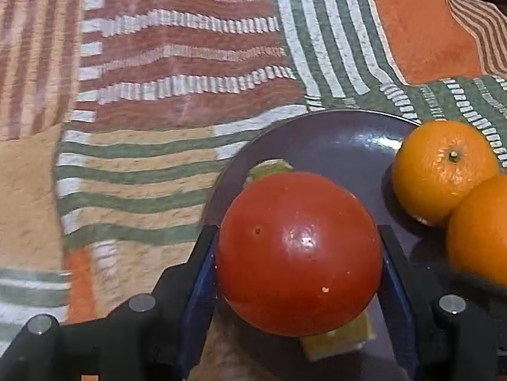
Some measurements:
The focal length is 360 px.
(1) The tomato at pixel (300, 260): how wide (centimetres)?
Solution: Best guess: 4.6 cm.
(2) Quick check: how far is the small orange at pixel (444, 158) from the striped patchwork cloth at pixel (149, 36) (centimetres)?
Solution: My estimate is 25.5 cm.
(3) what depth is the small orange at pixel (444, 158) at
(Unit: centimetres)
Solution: The camera is 19.3 cm from the small orange at pixel (444, 158).
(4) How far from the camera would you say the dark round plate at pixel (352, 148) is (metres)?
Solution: 0.246 m, roughly.
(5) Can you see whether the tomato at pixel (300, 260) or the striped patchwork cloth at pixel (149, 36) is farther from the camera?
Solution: The striped patchwork cloth, I'd say.
